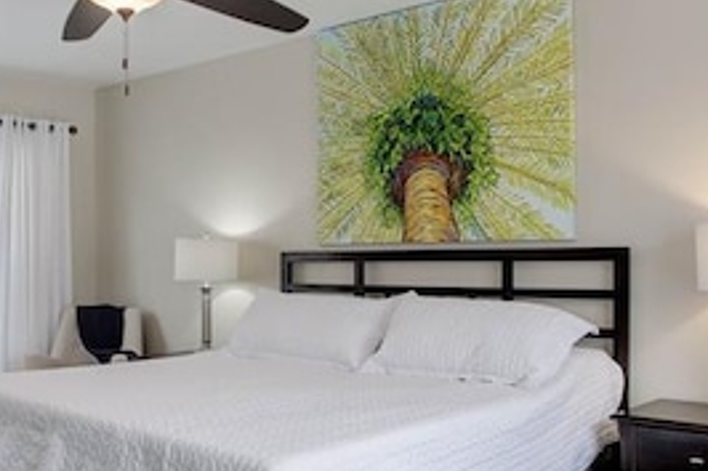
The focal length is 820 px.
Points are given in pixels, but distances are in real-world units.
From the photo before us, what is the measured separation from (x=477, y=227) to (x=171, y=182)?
95.6 inches

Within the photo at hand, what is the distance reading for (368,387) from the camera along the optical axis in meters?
3.22

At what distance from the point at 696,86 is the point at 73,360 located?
12.9ft

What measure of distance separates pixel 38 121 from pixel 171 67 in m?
1.04

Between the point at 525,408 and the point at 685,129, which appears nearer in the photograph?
the point at 525,408

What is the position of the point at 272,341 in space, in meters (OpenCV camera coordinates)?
(-0.41, 0.54, 4.08)

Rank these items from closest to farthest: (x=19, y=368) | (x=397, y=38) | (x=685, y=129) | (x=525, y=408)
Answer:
(x=525, y=408) → (x=685, y=129) → (x=397, y=38) → (x=19, y=368)

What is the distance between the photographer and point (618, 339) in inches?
145

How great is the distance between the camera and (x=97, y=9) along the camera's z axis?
2980mm

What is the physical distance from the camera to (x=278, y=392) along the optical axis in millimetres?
3084

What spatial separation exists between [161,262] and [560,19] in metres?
3.18

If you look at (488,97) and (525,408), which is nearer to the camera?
(525,408)

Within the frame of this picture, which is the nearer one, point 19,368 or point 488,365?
point 488,365

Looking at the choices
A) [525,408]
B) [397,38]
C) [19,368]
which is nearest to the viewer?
[525,408]

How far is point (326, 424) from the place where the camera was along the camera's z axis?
249cm

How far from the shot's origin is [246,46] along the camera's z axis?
5068 millimetres

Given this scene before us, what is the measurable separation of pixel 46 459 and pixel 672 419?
224 centimetres

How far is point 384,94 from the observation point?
177 inches

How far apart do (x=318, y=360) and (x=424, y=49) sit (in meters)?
1.71

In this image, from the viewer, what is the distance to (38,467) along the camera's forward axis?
2.66 metres

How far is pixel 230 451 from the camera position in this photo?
216 cm

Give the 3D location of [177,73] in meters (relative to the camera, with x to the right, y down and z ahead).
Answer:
(-1.22, -1.10, 5.61)

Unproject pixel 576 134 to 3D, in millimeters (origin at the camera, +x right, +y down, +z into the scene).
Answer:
(1007, -457, 3870)
